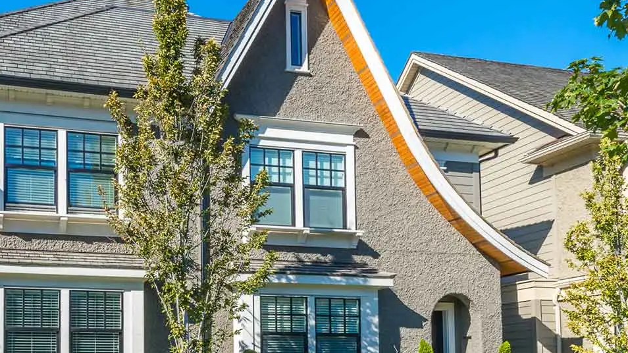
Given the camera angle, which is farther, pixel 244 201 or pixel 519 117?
pixel 519 117

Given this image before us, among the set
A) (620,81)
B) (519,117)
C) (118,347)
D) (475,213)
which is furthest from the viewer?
(519,117)

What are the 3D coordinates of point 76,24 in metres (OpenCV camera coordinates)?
(-4.52, -2.89, 16.36)

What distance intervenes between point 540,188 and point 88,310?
413 inches

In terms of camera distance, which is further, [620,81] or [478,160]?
[478,160]

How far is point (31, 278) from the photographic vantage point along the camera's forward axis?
1338cm

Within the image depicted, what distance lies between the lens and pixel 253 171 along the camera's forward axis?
15.3 m

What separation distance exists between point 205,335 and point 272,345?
3.13 meters

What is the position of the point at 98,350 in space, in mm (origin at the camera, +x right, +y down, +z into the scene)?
(-3508, 2817, 13656)

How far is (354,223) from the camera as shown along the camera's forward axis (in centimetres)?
1581

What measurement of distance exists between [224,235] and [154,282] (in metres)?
1.21

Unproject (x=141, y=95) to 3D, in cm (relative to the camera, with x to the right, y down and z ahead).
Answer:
(-244, -115, 1219)

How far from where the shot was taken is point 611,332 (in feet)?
49.1

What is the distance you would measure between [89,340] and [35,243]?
1814 mm

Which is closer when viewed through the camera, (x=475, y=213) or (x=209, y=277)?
(x=209, y=277)

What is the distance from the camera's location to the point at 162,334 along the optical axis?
14235mm

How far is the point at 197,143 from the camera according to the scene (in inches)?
478

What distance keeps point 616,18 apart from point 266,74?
28.6 ft

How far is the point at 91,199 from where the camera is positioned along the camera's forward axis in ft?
46.7

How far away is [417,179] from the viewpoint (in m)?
16.4

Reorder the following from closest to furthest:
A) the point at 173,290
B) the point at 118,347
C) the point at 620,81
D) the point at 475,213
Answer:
the point at 620,81, the point at 173,290, the point at 118,347, the point at 475,213

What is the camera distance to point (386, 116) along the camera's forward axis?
16326 mm

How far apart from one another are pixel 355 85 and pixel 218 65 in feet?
16.0
